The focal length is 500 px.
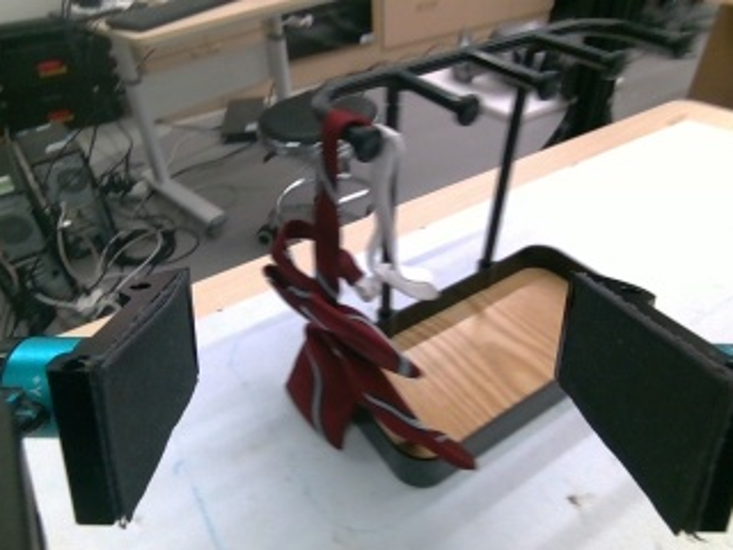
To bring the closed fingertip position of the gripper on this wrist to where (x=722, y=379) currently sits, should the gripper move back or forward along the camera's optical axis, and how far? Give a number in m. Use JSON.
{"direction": "back", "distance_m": 0.048}

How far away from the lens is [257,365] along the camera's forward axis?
342 millimetres

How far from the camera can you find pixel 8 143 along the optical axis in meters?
1.411

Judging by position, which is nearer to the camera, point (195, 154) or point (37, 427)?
point (37, 427)

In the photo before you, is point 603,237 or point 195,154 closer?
point 603,237

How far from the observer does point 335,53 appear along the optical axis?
2653mm

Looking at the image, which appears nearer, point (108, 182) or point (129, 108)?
point (108, 182)

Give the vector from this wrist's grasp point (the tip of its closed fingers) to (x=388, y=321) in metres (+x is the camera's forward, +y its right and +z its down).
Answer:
(0.221, 0.013, 0.024)

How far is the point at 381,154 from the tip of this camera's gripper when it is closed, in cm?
9.3

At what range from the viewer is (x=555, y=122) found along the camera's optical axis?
216.3cm

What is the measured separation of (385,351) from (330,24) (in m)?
2.809

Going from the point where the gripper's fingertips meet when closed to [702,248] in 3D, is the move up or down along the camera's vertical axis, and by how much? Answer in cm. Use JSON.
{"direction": "up", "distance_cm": 2.9}

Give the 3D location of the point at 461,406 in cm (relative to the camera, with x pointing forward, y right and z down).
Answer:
(30.3, 5.6, 7.9)

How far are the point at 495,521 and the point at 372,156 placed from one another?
0.195 m

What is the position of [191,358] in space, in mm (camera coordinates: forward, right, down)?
(93, -34, 16)

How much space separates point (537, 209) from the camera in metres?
0.482

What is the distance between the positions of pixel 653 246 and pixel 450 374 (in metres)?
0.234

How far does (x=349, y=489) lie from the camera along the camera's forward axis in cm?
27.2

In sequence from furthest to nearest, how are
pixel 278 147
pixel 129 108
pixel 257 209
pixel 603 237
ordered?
pixel 129 108 → pixel 257 209 → pixel 278 147 → pixel 603 237

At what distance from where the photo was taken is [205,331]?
1.208 ft

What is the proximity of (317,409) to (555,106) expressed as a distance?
7.711 feet

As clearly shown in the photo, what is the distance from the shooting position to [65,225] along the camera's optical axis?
1.342 metres

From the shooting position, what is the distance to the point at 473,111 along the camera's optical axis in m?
0.199

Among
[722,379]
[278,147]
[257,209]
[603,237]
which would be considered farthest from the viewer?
[257,209]

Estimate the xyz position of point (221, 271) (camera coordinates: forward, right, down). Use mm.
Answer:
(1476, -442, -10)

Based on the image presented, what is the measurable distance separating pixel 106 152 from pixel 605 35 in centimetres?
228.2

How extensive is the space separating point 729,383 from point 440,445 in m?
0.181
